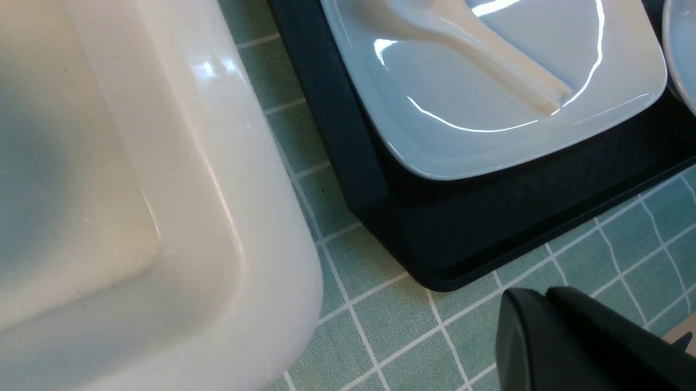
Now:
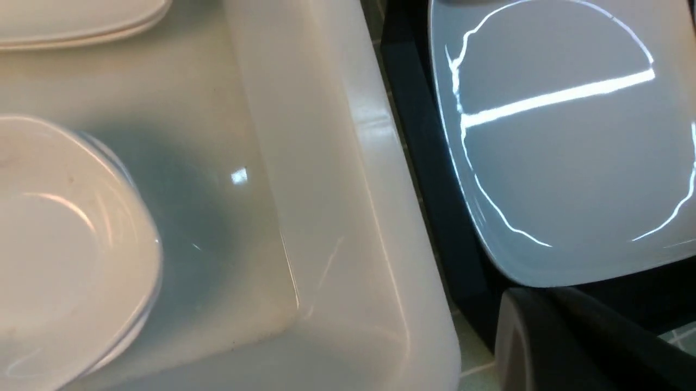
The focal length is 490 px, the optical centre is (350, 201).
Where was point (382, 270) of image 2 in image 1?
[192, 163]
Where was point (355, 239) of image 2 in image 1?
[165, 129]
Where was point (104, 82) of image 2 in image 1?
out of view
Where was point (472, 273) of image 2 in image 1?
[370, 177]
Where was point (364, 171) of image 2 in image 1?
[140, 14]
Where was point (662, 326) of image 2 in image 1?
[579, 214]
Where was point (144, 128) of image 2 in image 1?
out of view
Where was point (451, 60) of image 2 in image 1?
out of view
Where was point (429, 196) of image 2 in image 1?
[310, 89]
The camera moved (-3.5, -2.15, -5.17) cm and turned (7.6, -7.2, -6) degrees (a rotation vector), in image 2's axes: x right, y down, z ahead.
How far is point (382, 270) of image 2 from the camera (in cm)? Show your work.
Match in image 1: (192, 163)
Lens distortion: small
Corrected for the turn = (192, 163) rotated by (-7.6, 7.2, 6) degrees = (259, 216)
Disparity in x = 259 − 382 = -123 px
Pixels from centre = 259 − 350 = -91 px
Depth = (focal length × move right − pixels from centre × move ahead) / disparity = (490 × (-3.5) − (-91) × (-5.17)) / (-123) = (-1715 − 470.47) / (-123) = -2185.47 / (-123) = 17.8 cm
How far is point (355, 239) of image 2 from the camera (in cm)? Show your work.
Match in image 1: (165, 129)
Lens distortion: small
Corrected for the turn = (165, 129) rotated by (-7.6, 7.2, 6) degrees = (239, 181)
Disparity in x = 239 − 355 = -116 px
Pixels from centre = 239 − 350 = -111 px
Depth = (focal length × move right − pixels from centre × move ahead) / disparity = (490 × (-3.5) − (-111) × (-5.17)) / (-116) = (-1715 − 573.87) / (-116) = -2288.87 / (-116) = 19.7 cm
